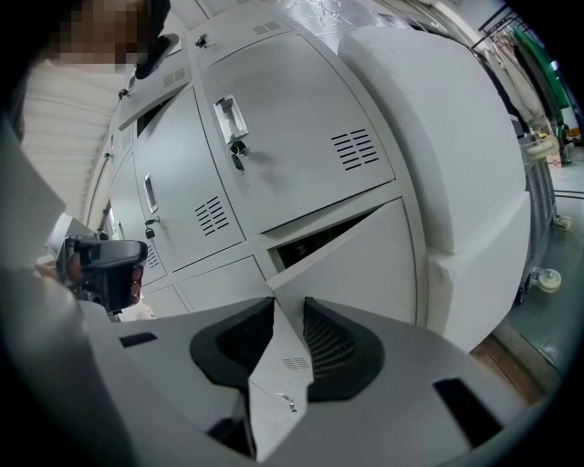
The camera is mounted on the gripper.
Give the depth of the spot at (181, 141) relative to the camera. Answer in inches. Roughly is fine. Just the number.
9
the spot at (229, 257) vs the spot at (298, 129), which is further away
spot at (229, 257)
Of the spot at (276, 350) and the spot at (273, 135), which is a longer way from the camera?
spot at (276, 350)
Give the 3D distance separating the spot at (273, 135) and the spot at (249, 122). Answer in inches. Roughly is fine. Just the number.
2
